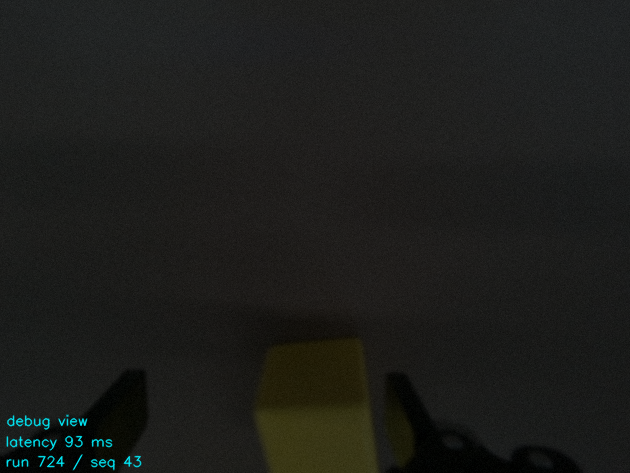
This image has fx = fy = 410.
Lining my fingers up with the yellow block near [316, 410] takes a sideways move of 2 cm to the right.
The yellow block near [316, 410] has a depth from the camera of 17 cm.
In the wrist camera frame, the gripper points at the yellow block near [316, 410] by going down.
